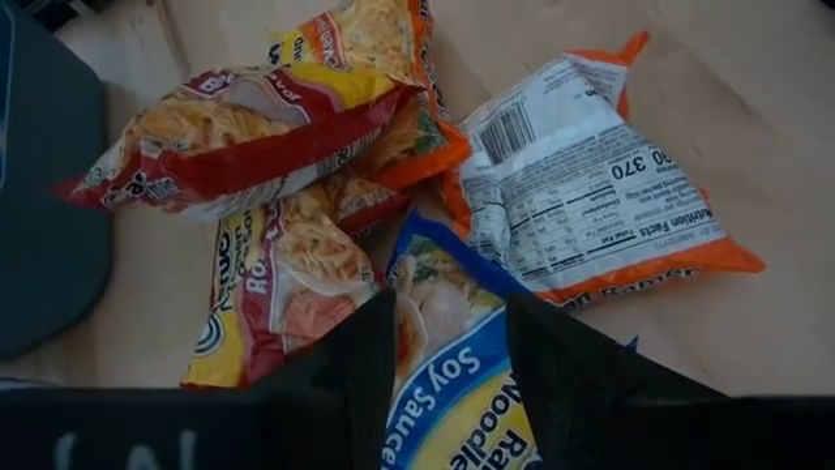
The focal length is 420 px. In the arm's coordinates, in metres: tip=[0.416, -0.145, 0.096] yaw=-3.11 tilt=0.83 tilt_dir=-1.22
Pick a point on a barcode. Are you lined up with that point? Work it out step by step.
Barcode: at (505, 136)
Going straight down, the gripper lands at: (495, 347)
Error right in the image ≈ 0.011 m
Error up in the image ≈ 0.096 m
Image right, in the arm's axes = (cos(yaw), sin(yaw)) = (cos(-3.11), sin(-3.11)) = (-1.000, -0.032)
Image up, in the arm's axes = (-sin(yaw), cos(yaw)) = (0.032, -1.000)
Move = error right * image right + error up * image up = 0.011 * (-1.000, -0.032) + 0.096 * (0.032, -1.000) = (-0.008, -0.096) m
Target = tip + move = (0.416, -0.145) + (-0.008, -0.096) = (0.408, -0.241) m
Distance to move = sqrt((-0.008)^2 + (-0.096)^2) = 0.096 m
Lined up (within 0.02 m)? 0.096 >= 0.02, so no
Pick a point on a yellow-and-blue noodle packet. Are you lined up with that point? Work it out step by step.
Yellow-and-blue noodle packet: at (457, 426)
Going straight down, the gripper lands at: (495, 347)
Error right in the image ≈ -0.017 m
Error up in the image ≈ -0.025 m
Image right, in the arm's axes = (cos(yaw), sin(yaw)) = (cos(-3.11), sin(-3.11)) = (-1.000, -0.032)
Image up, in the arm's axes = (-sin(yaw), cos(yaw)) = (0.032, -1.000)
Move = error right * image right + error up * image up = -0.017 * (-1.000, -0.032) + (-0.025) * (0.032, -1.000) = (0.016, 0.026) m
Target = tip + move = (0.416, -0.145) + (0.016, 0.026) = (0.432, -0.119) m
Distance to move = sqrt(0.016^2 + 0.026^2) = 0.031 m
Lined up (within 0.02 m)? 0.031 >= 0.02, so no
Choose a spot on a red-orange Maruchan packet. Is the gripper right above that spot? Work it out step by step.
Red-orange Maruchan packet: at (578, 206)
Going straight down, the gripper lands at: (495, 347)
Error right in the image ≈ 0.037 m
Error up in the image ≈ 0.055 m
Image right, in the arm's axes = (cos(yaw), sin(yaw)) = (cos(-3.11), sin(-3.11)) = (-1.000, -0.032)
Image up, in the arm's axes = (-sin(yaw), cos(yaw)) = (0.032, -1.000)
Move = error right * image right + error up * image up = 0.037 * (-1.000, -0.032) + 0.055 * (0.032, -1.000) = (-0.035, -0.056) m
Target = tip + move = (0.416, -0.145) + (-0.035, -0.056) = (0.381, -0.201) m
Distance to move = sqrt((-0.035)^2 + (-0.056)^2) = 0.066 m
Lined up (within 0.02 m)? 0.066 >= 0.02, so no
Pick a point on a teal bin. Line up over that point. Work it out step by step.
Teal bin: at (56, 235)
Going straight down, the gripper lands at: (495, 347)
Error right in the image ≈ -0.262 m
Error up in the image ≈ 0.082 m
Image right, in the arm's axes = (cos(yaw), sin(yaw)) = (cos(-3.11), sin(-3.11)) = (-1.000, -0.032)
Image up, in the arm's axes = (-sin(yaw), cos(yaw)) = (0.032, -1.000)
Move = error right * image right + error up * image up = -0.262 * (-1.000, -0.032) + 0.082 * (0.032, -1.000) = (0.265, -0.074) m
Target = tip + move = (0.416, -0.145) + (0.265, -0.074) = (0.681, -0.219) m
Distance to move = sqrt(0.265^2 + (-0.074)^2) = 0.275 m
Already lined up (within 0.02 m)? 0.275 >= 0.02, so no
